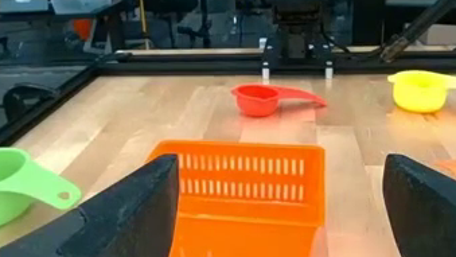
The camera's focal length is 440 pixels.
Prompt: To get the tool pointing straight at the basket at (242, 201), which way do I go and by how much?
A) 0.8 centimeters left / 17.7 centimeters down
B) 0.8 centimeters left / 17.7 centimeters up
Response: A)

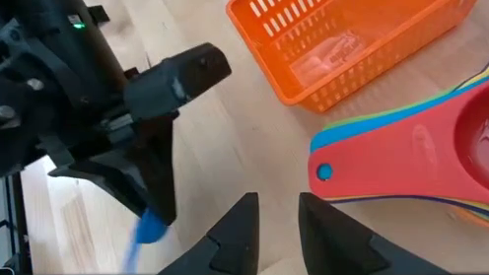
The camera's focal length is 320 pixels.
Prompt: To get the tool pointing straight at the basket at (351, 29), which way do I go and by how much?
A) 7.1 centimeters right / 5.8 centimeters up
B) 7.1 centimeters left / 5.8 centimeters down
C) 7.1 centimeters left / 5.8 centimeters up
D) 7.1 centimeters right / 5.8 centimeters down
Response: A)

